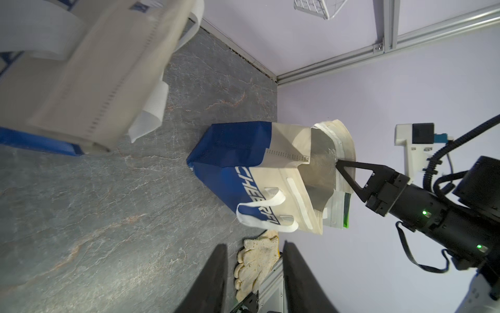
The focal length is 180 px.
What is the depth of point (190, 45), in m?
0.41
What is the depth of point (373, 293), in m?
0.60
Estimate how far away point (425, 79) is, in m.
0.52
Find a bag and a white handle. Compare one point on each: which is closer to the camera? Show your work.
Bag: at (264, 173), depth ≈ 25.6 cm
White handle: at (247, 220), depth ≈ 31.2 cm
Depths: 25.6 < 31.2
Answer: bag
